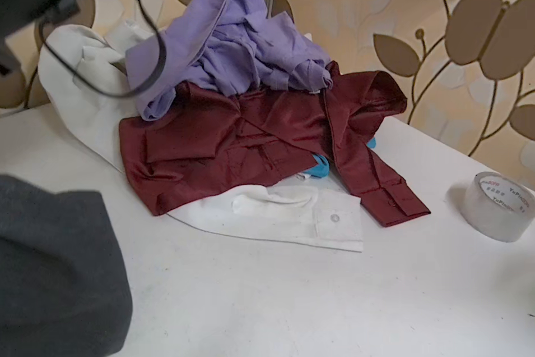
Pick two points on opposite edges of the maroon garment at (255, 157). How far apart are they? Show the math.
Real span ~ 34.0 cm
Endpoints: (126, 175), (366, 143)
Span in pixels = sqrt((366 - 126)**2 + (175 - 143)**2) = 242 px
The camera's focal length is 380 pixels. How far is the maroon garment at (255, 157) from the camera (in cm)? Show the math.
Distance = focal length * real span / span in pixels = 380 * 34.0 / 242 = 53.4 cm
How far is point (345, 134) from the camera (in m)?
0.58
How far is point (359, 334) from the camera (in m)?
0.38
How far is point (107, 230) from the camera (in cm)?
21.5
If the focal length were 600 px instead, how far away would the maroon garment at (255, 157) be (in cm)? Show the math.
Distance = focal length * real span / span in pixels = 600 * 34.0 / 242 = 84.3 cm
